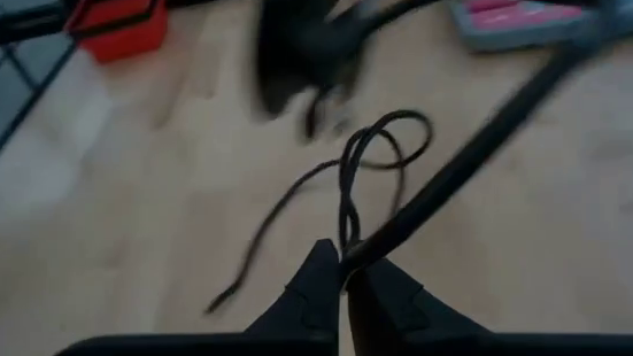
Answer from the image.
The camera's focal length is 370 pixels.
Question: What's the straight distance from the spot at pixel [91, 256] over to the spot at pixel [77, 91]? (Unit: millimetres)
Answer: 270 mm

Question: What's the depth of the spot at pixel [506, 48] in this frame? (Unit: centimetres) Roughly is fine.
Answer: 35 cm

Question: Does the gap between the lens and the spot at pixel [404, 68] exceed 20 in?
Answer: nope

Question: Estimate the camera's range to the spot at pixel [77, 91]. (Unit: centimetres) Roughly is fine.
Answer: 46 cm

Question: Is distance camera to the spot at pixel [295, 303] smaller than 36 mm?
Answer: nope

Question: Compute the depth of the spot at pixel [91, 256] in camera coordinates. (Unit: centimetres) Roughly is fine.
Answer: 28 cm

